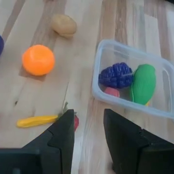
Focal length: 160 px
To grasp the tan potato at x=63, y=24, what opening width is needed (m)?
0.056 metres
